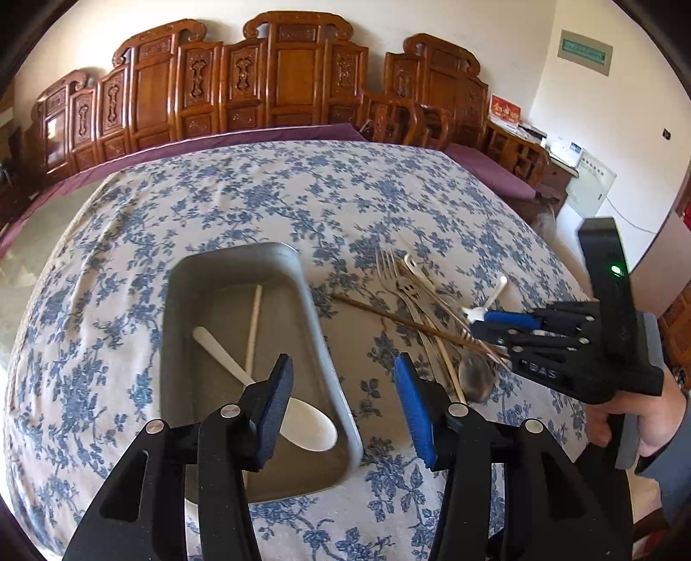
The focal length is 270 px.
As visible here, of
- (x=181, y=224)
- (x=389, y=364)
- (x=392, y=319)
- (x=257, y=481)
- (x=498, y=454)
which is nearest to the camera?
(x=498, y=454)

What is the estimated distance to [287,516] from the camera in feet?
0.45

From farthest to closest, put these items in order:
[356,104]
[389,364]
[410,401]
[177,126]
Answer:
[356,104], [177,126], [389,364], [410,401]

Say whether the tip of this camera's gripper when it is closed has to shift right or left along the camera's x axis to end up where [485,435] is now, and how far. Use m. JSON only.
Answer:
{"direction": "right", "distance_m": 0.042}

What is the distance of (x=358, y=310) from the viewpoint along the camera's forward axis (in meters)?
0.27

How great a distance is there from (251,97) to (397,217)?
1.07 meters

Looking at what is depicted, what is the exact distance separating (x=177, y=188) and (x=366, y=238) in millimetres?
365

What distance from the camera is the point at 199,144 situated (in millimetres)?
860

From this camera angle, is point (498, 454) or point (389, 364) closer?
point (498, 454)

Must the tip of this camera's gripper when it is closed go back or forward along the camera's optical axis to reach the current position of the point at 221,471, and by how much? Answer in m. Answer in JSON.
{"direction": "back", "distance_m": 0.080}

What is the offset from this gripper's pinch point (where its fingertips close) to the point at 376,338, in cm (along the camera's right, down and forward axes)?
(3.0, 0.9, 12.0)

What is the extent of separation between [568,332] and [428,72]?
1522mm

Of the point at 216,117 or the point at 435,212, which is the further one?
the point at 216,117

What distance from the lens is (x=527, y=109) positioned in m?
1.25

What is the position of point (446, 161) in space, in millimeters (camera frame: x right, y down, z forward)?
(290, -379, 656)

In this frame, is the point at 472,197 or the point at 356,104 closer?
the point at 472,197

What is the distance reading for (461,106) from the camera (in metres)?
1.17

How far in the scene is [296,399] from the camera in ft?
0.61

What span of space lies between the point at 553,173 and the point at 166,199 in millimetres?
1834

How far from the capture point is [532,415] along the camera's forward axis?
20.7 centimetres

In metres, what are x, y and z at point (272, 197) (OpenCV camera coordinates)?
(-0.116, -0.154, 0.394)

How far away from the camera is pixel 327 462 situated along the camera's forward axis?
17.0 cm

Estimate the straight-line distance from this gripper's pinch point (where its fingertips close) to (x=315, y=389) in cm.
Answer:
9.3

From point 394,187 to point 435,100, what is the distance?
1.17 m

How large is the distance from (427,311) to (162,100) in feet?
4.62

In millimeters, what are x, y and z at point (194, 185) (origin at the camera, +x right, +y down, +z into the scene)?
(-280, -201, 407)

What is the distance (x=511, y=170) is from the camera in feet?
3.74
